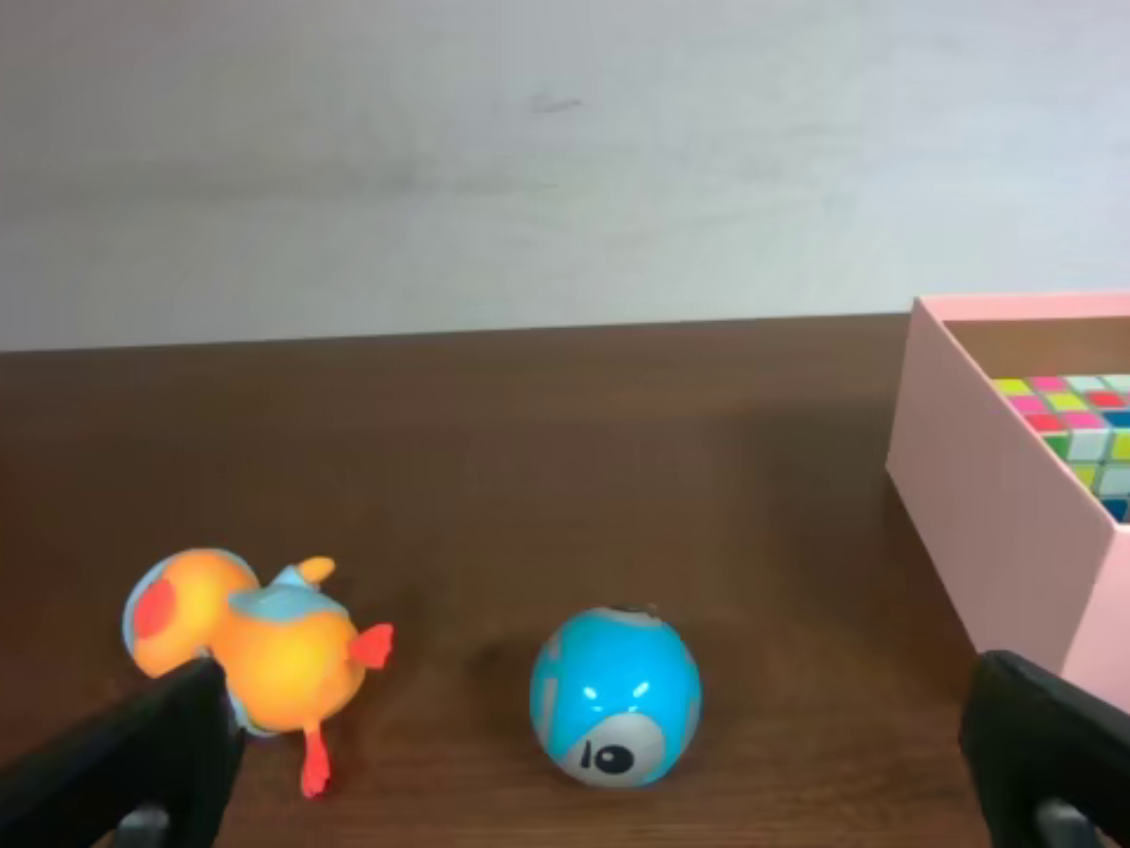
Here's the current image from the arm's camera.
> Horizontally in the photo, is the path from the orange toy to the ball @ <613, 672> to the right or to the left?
right
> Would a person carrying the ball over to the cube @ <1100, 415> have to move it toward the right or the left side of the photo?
right
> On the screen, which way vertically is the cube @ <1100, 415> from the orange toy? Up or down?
up
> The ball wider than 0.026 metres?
yes
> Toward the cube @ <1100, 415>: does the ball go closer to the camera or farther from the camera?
farther
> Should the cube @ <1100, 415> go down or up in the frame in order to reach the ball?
down
